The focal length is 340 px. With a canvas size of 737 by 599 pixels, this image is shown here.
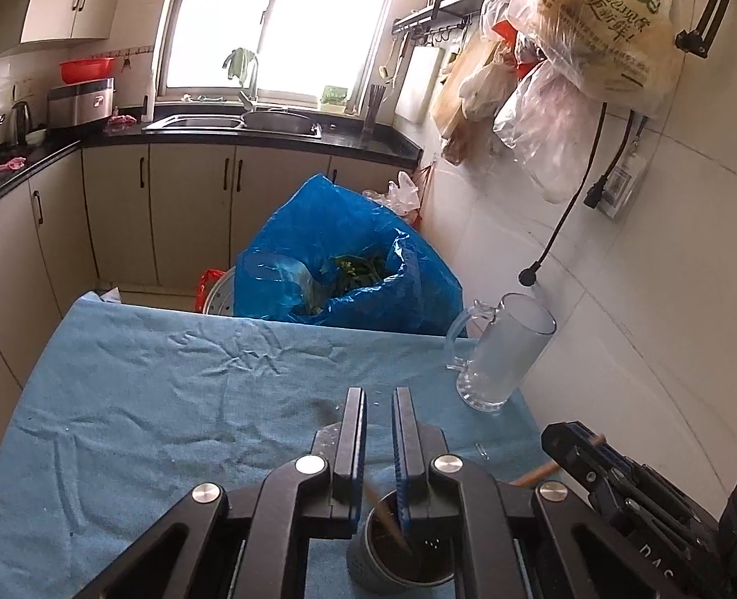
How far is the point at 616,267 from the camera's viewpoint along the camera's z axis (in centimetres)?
43.1

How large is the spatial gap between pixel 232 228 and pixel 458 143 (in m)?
0.951

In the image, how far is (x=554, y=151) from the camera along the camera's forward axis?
0.491 m

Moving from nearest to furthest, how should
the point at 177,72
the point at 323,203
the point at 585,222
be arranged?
the point at 585,222 < the point at 323,203 < the point at 177,72

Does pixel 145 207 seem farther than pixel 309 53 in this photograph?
No

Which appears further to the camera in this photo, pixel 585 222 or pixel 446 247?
pixel 446 247

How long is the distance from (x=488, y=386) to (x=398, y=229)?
401 millimetres

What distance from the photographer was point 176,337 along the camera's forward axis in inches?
15.88

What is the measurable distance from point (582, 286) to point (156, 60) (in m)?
2.067

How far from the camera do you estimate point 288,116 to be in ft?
4.115

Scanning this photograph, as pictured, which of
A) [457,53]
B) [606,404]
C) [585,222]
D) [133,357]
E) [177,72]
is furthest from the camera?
[177,72]

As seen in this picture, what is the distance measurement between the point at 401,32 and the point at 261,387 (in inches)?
65.97

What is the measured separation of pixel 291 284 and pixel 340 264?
138mm

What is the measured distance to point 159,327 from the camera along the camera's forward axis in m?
0.406

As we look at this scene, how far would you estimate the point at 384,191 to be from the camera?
1335 millimetres

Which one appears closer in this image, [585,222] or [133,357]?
[133,357]

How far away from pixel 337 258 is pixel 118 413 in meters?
0.554

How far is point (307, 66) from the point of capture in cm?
148.7

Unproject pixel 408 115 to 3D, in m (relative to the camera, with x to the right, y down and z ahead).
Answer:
(0.168, -0.813, 1.336)

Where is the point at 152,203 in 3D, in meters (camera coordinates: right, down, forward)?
(-0.905, -0.405, 1.174)

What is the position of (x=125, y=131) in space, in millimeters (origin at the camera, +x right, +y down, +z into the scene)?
(-1025, -712, 1025)

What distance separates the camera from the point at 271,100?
1.554m

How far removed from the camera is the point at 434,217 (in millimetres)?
1110
